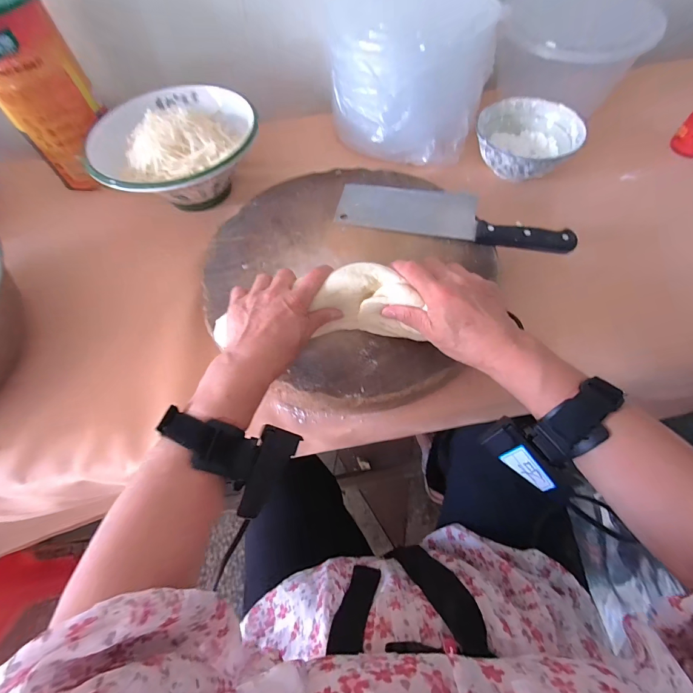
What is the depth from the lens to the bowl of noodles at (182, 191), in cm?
51.1
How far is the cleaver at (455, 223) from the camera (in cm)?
44.0
